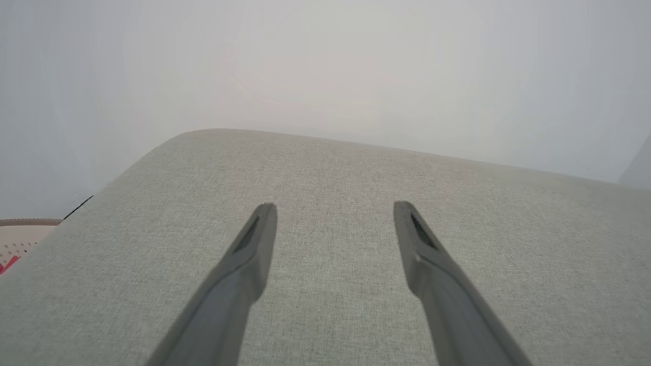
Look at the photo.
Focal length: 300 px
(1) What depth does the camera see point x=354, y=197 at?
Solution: 33 cm
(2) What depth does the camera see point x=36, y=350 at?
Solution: 19 cm
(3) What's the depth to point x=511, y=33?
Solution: 50 cm
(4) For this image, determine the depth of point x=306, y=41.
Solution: 53 cm
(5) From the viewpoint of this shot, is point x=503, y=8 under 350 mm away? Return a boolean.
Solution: false
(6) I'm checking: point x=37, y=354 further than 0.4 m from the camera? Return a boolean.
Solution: false
